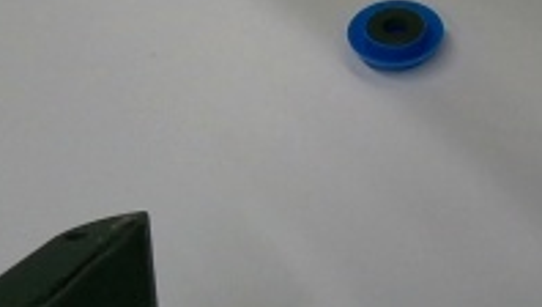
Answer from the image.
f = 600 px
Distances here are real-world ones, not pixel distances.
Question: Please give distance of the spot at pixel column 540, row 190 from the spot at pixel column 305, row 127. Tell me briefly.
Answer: About 6.7 centimetres apart.

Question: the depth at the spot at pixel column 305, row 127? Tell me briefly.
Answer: Roughly 17.1 centimetres from the viewpoint.

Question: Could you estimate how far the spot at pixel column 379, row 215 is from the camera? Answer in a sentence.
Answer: It's about 14.8 centimetres away.

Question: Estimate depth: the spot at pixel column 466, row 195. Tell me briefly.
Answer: 14.6 centimetres.

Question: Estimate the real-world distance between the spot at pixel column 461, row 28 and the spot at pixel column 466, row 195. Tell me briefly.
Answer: About 6.4 centimetres, straight-line.

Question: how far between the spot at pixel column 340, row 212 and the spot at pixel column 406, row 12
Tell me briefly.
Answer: Straight line: 7.0 centimetres.

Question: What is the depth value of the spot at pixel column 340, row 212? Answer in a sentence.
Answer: It's 15.1 centimetres away.

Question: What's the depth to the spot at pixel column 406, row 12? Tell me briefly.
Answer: Estimated at 18.1 centimetres.

